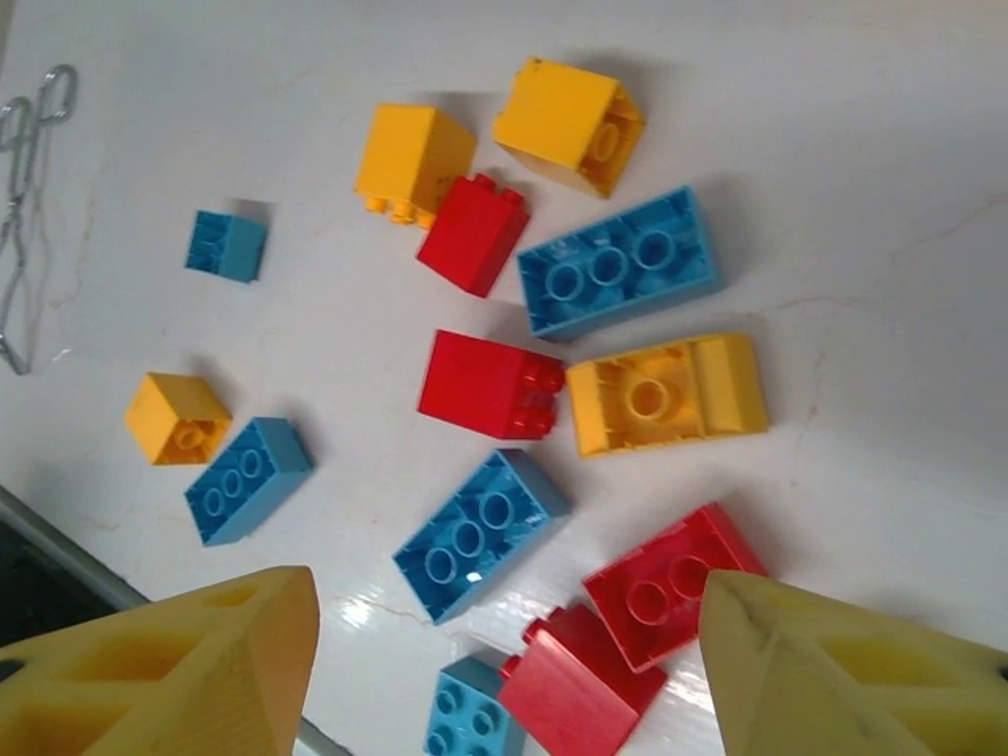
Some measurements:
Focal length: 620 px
Can the hand, opened 17 millimeters, get around the small blue lego at (263,463)?
No.
What is the longest dimension of the small blue lego at (263,463)?
68 millimeters.
Quick one: the yellow lego at (681,392) or the small blue lego at (263,463), which is farther out from the camera?
The small blue lego.
